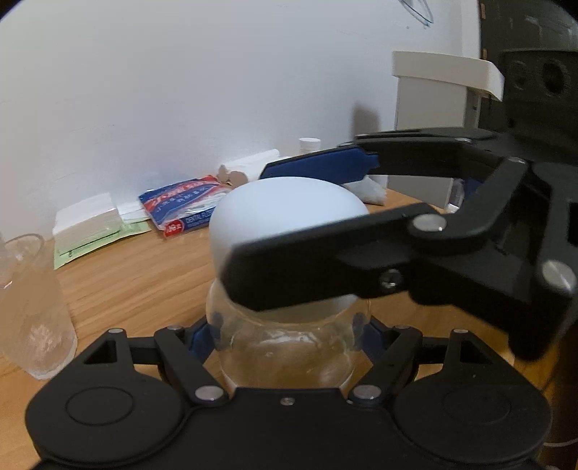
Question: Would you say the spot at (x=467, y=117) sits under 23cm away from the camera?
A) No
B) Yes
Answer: A

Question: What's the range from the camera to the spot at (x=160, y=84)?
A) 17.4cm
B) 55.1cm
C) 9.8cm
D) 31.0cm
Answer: D

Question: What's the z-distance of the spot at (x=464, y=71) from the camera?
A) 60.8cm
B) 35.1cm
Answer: B

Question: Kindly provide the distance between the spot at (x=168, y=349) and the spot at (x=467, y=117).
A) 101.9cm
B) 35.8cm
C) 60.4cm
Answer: C

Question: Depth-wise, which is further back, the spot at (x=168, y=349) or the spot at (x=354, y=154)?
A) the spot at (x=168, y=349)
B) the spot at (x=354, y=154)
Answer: B

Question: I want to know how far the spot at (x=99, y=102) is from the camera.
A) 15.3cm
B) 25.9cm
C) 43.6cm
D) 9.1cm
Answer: B

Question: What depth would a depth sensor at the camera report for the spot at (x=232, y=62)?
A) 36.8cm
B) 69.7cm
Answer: A

